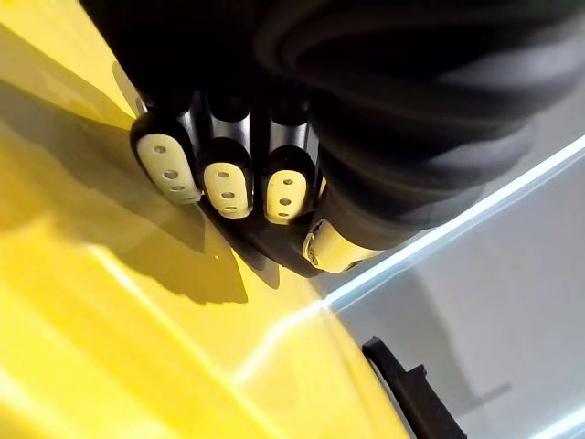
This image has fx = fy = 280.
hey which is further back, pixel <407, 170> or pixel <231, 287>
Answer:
That's pixel <231, 287>.
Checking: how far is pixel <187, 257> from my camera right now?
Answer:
About 8.5 cm from the camera.
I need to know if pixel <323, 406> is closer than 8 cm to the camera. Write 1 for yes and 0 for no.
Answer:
0
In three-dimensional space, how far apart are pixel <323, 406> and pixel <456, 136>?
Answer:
About 10.1 cm, straight-line.
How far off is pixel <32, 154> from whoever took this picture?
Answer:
6.7 cm, roughly.
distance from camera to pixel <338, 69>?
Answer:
About 5.3 cm.
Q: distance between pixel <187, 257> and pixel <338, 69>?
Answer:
My estimate is 6.6 cm.
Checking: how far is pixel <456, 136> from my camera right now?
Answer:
Roughly 5.4 cm.
